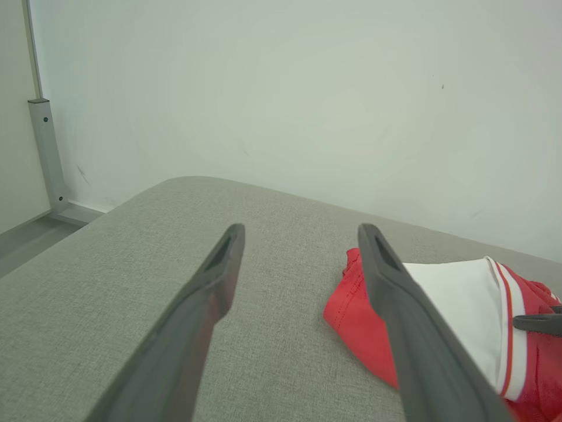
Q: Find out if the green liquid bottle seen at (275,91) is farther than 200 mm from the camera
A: I can't tell, because I don't see any green liquid bottle.
Q: How far is the garment seen at (463,317) from me, looking through this camera, in mm? Use a full sentence.
A: By my estimate, the garment seen at (463,317) is 238 mm from the camera.
